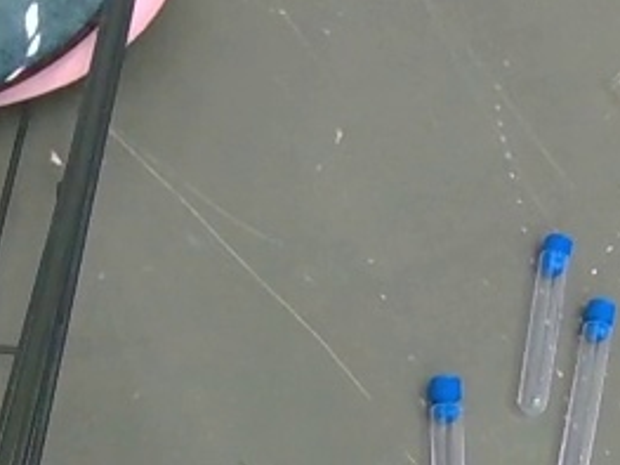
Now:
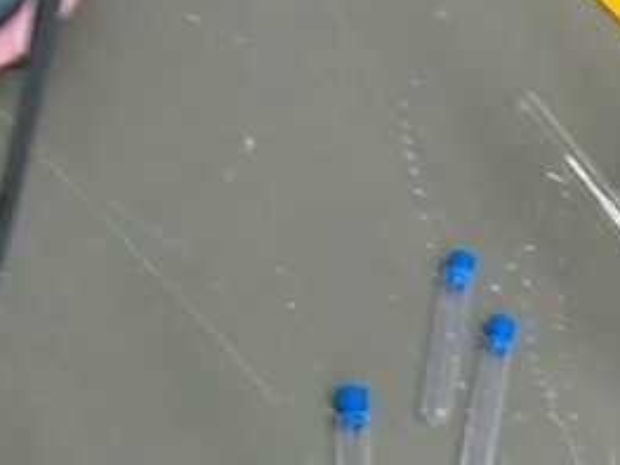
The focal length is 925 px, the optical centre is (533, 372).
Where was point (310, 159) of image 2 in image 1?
[400, 147]
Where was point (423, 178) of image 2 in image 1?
[516, 161]
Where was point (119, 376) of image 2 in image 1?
[213, 371]
